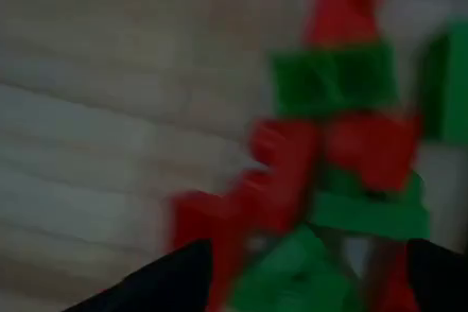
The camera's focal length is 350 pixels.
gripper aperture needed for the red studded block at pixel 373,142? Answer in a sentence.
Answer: The red studded block at pixel 373,142 measures 1.8 inches across.
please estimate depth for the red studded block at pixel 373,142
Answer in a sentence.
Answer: The distance between the lens and the red studded block at pixel 373,142 is 7.0 inches.
